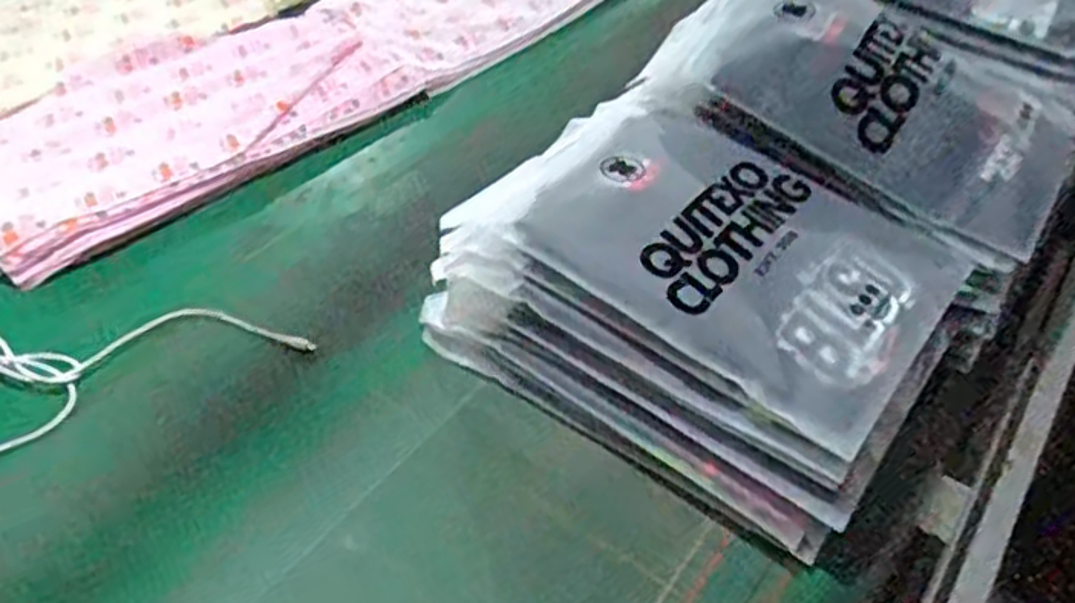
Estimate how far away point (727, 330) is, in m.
0.671
